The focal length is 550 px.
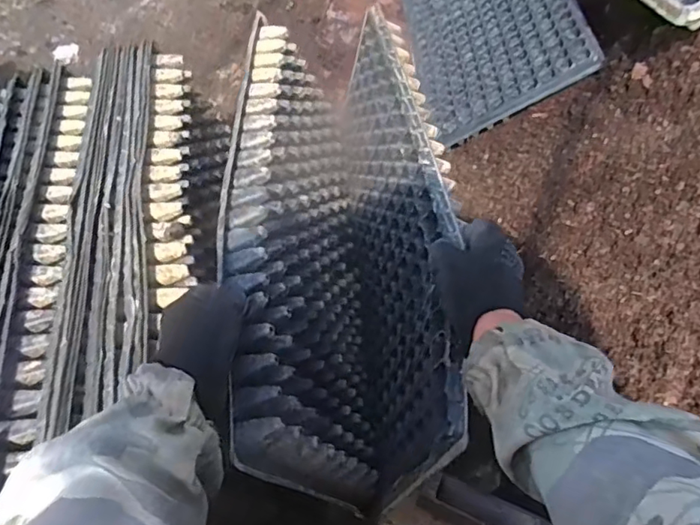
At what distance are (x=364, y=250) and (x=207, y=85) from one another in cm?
60.6

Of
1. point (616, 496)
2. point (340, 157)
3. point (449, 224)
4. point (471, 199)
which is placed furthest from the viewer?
point (471, 199)

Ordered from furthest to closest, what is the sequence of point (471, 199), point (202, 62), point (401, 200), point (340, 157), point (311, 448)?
point (202, 62) → point (471, 199) → point (340, 157) → point (401, 200) → point (311, 448)

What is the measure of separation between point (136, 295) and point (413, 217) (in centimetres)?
26.6

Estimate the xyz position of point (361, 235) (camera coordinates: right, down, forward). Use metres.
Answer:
(0.015, -0.034, 0.705)

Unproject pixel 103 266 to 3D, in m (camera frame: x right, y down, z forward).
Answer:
(-0.225, 0.004, 0.510)

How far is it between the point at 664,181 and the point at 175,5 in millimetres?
1066

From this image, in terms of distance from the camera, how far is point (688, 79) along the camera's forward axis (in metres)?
0.640

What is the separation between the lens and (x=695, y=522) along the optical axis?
8.85 inches

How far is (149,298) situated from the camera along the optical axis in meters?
0.487

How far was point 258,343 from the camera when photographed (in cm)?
43.8

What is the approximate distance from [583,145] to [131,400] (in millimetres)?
639

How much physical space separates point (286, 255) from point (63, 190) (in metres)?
0.271

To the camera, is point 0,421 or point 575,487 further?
point 0,421

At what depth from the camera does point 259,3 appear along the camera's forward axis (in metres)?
1.225

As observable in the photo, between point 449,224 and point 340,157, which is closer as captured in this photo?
point 449,224

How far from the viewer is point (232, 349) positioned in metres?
0.400

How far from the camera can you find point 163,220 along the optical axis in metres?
0.552

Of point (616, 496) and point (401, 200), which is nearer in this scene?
point (616, 496)

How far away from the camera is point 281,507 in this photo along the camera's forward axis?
2.131 feet

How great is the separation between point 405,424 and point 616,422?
21.7cm

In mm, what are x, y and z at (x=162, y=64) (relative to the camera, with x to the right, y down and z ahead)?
(-226, -239, 670)

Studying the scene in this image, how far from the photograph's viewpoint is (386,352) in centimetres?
59.6
